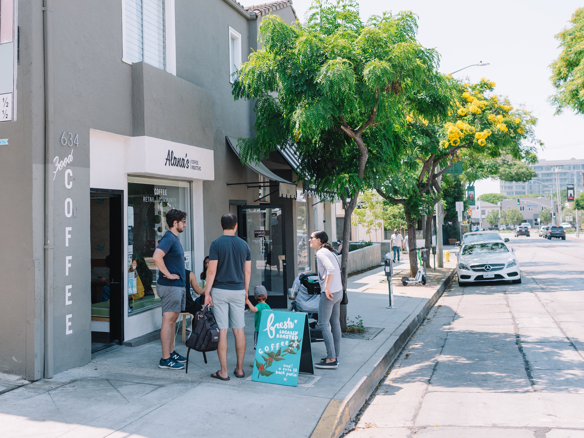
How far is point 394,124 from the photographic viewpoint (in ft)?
26.7

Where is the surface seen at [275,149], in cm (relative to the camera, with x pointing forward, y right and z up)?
(1068, -36, 153)

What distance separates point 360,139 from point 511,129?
9520mm

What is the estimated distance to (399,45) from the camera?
23.3ft

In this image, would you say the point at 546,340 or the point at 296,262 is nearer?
the point at 546,340

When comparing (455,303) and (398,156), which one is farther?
(455,303)

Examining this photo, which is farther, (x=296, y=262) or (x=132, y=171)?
(x=296, y=262)

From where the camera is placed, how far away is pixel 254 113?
11.4 meters

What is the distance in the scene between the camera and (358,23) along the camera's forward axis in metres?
8.04

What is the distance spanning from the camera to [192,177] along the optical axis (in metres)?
8.28

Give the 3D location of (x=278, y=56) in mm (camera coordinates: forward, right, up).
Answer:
(7806, -214, 2633)

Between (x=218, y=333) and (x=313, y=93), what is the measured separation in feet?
13.3

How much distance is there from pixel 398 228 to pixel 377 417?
25.5 m

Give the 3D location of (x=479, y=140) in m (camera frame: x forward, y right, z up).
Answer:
(14.61, 5.62, 2.36)

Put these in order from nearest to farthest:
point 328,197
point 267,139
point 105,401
1. point 105,401
2. point 267,139
3. point 328,197

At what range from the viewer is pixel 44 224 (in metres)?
5.41

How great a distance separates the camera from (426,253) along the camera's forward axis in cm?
1745

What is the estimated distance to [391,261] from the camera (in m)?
11.8

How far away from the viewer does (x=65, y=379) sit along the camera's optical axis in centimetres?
539

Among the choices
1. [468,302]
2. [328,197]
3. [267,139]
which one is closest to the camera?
[267,139]

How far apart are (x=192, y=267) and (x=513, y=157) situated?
13404 millimetres

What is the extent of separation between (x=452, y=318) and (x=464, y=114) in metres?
7.39

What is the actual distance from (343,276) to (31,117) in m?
5.20
